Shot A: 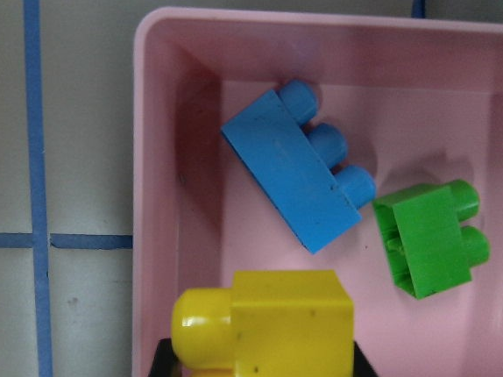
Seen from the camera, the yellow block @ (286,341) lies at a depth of 0.123 meters.
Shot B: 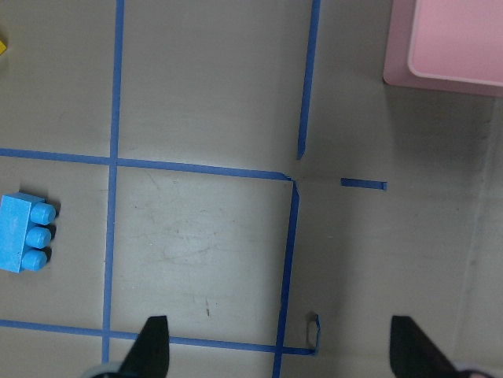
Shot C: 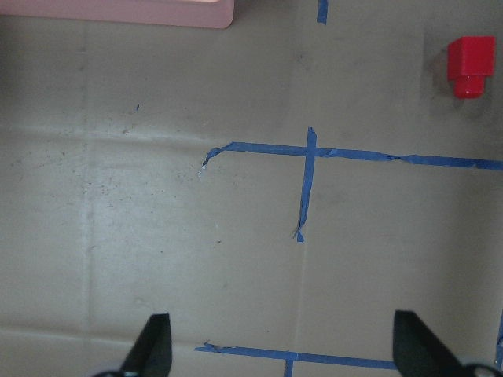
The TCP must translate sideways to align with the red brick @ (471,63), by 0.198 meters right.
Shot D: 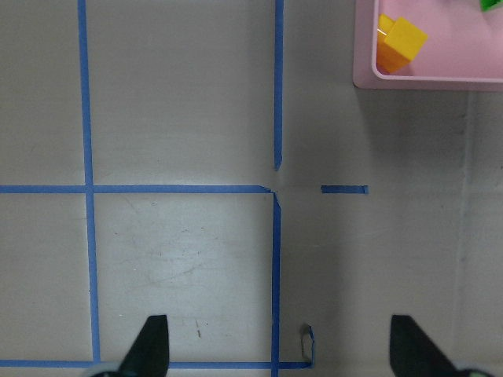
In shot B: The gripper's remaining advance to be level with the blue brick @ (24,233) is 0.264 meters.
